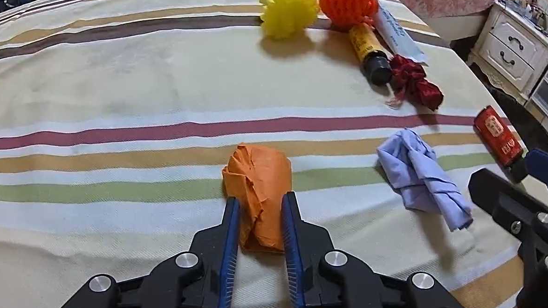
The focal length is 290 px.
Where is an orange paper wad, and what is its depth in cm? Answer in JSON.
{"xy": [259, 190], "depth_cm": 12.2}
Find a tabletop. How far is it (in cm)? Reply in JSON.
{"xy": [71, 82], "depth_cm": 19.1}
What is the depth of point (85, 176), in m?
0.138
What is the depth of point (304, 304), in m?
0.065
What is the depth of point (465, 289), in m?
0.109
